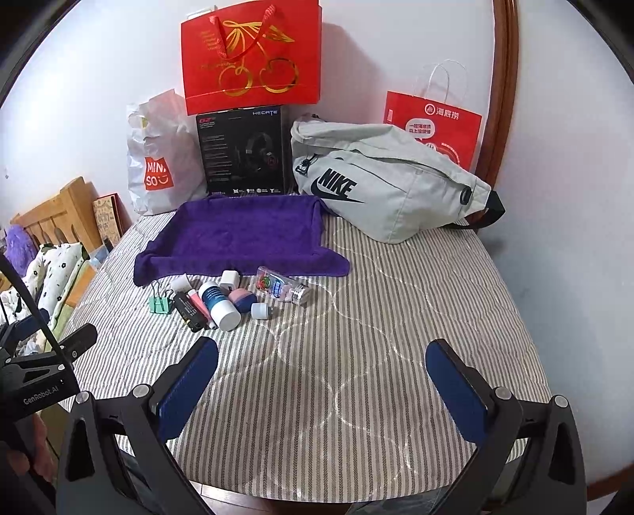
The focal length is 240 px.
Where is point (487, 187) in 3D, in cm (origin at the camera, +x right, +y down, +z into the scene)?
(30.4, -15.1, 35.6)

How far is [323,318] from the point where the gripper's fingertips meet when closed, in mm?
210

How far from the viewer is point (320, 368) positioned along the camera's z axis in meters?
0.28

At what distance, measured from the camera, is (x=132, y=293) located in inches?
13.89

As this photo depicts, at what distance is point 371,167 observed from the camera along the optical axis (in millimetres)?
409

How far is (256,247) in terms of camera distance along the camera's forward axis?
43.9 centimetres

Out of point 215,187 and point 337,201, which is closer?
point 337,201

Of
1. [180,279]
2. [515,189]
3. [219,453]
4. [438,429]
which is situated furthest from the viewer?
[515,189]

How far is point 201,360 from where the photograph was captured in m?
0.09

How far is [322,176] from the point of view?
48.0 cm

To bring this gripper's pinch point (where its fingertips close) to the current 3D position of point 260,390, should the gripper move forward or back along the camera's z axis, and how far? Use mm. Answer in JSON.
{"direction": "forward", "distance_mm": 127}

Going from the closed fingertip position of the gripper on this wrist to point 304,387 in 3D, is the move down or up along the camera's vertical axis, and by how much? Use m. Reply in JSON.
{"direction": "down", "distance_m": 0.101}

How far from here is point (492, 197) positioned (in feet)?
1.21

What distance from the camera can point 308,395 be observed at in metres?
0.26

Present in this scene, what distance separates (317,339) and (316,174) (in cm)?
34.7

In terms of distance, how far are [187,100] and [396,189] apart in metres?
0.51

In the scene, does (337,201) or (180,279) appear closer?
(180,279)

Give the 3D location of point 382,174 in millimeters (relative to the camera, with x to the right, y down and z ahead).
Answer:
(105, -166, 394)

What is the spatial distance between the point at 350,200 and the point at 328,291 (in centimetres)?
18.8

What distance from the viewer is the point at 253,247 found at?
43.7 cm

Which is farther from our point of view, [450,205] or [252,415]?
[450,205]

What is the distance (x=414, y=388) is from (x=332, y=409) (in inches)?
4.04

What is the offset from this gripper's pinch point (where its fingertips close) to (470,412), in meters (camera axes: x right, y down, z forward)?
(0.051, 0.014, -0.065)

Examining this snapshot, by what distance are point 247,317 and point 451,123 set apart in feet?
1.89

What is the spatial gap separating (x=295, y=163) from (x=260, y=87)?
8.10 inches

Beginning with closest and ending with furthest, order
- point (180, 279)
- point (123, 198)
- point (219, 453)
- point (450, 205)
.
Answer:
point (219, 453), point (180, 279), point (450, 205), point (123, 198)

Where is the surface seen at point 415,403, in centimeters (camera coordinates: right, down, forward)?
(11.0, 15.9, 24.5)
